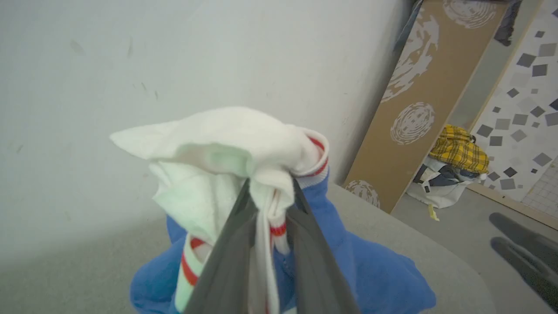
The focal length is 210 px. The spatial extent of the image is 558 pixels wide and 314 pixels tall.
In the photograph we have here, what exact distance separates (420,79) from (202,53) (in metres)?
0.66

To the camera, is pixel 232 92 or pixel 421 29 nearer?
pixel 232 92

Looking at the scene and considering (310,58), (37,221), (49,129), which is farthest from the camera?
(310,58)

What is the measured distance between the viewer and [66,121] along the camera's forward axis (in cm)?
29.9

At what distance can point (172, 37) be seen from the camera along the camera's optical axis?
343mm

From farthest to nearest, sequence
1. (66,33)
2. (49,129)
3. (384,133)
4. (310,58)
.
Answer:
1. (384,133)
2. (310,58)
3. (49,129)
4. (66,33)

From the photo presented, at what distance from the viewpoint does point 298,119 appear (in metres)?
0.65

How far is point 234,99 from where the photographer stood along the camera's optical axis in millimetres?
471

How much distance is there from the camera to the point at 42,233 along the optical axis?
0.33 metres

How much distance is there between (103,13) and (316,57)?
460 millimetres

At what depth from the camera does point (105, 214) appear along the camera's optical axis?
1.286ft

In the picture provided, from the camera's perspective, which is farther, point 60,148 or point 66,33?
point 60,148

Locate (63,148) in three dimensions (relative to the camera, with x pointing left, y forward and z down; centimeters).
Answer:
(31.8, 30.9, -0.5)

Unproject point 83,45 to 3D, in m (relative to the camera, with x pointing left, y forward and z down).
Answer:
(0.259, 0.276, -0.142)

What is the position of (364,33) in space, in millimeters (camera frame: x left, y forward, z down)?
(-266, 658, -365)

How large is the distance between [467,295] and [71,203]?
712 mm

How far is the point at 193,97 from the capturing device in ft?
1.34

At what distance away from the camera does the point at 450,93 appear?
0.64m

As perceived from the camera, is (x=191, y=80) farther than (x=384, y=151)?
No

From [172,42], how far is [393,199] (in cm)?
82.9

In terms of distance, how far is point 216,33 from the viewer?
38.5cm

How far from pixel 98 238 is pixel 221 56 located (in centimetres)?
41.9

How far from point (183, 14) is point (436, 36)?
700 mm
